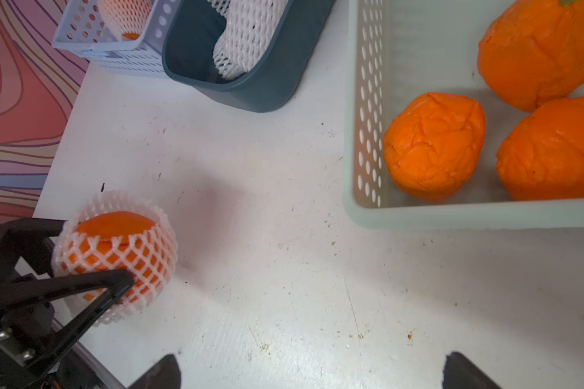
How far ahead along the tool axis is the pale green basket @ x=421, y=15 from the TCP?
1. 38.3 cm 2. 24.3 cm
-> 2
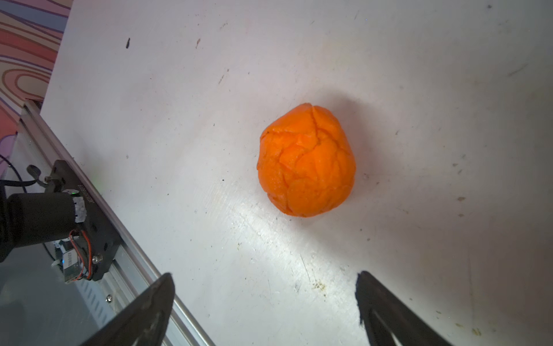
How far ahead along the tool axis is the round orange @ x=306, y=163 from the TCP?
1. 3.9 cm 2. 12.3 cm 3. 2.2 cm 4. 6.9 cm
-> 1
